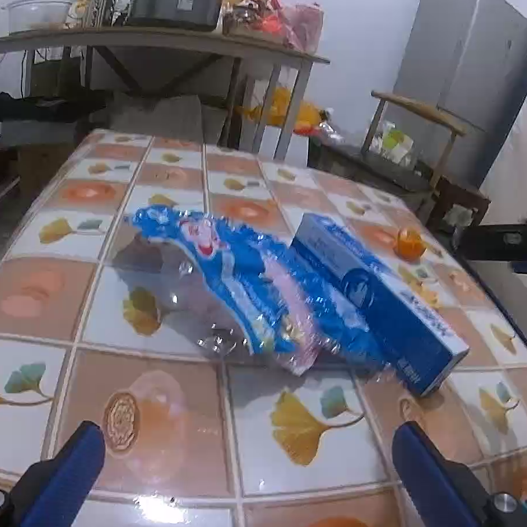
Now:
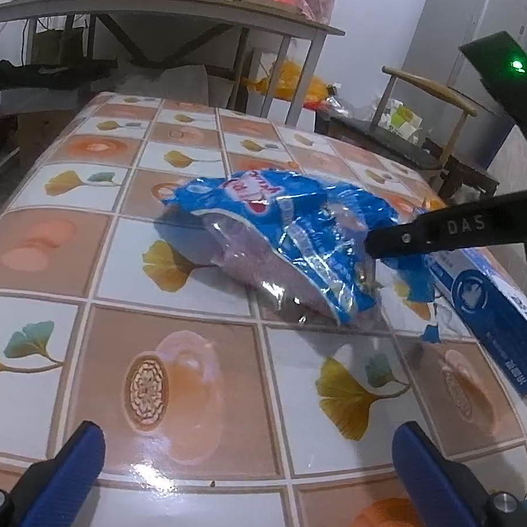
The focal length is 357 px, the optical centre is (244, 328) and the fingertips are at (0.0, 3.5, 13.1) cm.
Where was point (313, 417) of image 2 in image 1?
[265, 445]
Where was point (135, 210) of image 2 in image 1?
[118, 258]
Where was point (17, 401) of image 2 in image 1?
[15, 429]
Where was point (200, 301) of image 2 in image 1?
[172, 344]
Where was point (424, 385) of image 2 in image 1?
[379, 414]
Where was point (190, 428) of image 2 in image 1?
[156, 453]
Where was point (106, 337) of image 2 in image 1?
[89, 376]
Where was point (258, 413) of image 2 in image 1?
[216, 442]
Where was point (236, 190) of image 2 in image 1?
[197, 240]
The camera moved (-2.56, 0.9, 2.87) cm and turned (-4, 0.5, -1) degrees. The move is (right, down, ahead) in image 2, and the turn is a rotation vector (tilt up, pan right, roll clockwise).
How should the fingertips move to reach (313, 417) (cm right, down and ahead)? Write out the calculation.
Match in image 1: (265, 445)
Lens distortion: small
Corrected for the turn = (265, 445) rotated by (4, -0.5, 1) degrees = (260, 418)
Shift in x = 260 - 313 = -53 px
Pixels from centre = 260 - 244 = 16 px
Depth = (focal length × move right - pixels from centre × move ahead) / shift = (357 × (-2.56) - 16 × 2.87) / (-53) = (-913.92 - 45.92) / (-53) = -959.84 / (-53) = 18.1 cm
Right of the camera ≈ 3.6 cm
Down from the camera ≈ 4.7 cm
Offset = (right, down, depth) - fingertips = (3.6, 4.7, 18.1) - (0.0, 3.5, 13.1) = (3.6, 1.2, 5.0) cm
Between the fingers? no
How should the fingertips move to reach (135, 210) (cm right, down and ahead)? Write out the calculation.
Match in image 1: (118, 258)
Lens distortion: large, but it mostly cancels out here
Corrected for the turn = (118, 258) rotated by (4, -0.5, 1) degrees = (114, 229)
Shift in x = 114 - 135 = -21 px
Pixels from centre = 114 - 244 = -130 px
Depth = (focal length × move right - pixels from centre × move ahead) / shift = (357 × (-2.56) - (-130) × 2.87) / (-21) = (-913.92 - (-373.1)) / (-21) = -540.82 / (-21) = 25.8 cm
Right of the camera ≈ -8.4 cm
Down from the camera ≈ -9.1 cm
Offset = (right, down, depth) - fingertips = (-8.4, -9.1, 25.8) - (0.0, 3.5, 13.1) = (-8.4, -12.6, 12.7) cm
Between the fingers? no
